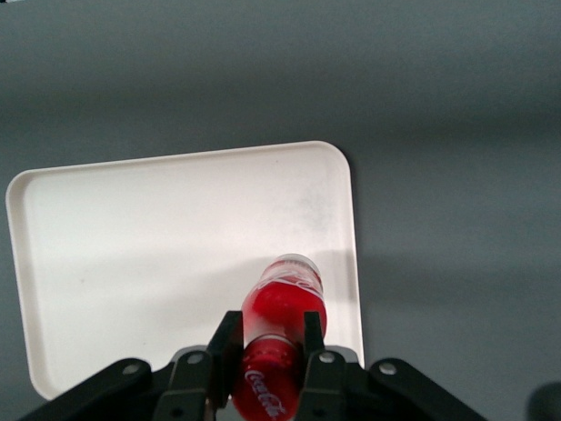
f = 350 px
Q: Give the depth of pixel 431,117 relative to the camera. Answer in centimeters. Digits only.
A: 34.5
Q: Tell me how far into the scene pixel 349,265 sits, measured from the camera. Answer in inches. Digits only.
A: 14.3
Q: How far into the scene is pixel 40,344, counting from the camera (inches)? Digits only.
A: 16.3
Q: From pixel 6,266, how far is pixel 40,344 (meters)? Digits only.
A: 0.098
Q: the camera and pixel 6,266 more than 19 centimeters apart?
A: yes
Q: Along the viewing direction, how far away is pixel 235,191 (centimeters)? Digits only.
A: 37.3
